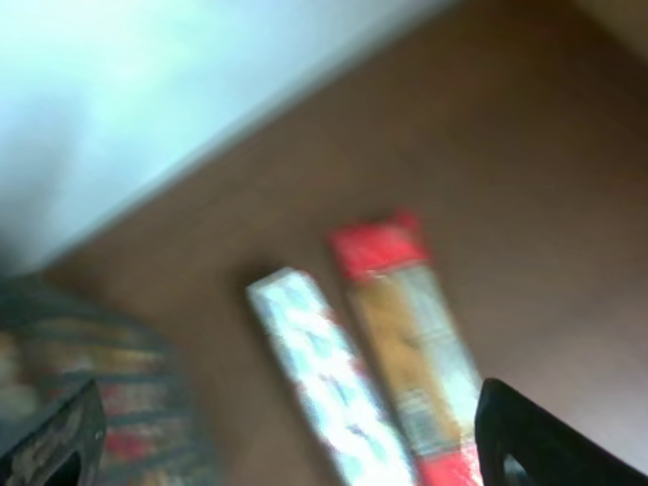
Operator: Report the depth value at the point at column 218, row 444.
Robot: About 48 cm from the camera.
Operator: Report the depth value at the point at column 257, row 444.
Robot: About 47 cm from the camera.
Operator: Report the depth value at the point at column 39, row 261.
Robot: About 57 cm from the camera.
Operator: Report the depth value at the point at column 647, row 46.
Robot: About 52 cm from the camera.
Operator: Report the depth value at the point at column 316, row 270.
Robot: About 52 cm from the camera.
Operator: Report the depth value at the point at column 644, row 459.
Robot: About 42 cm from the camera.
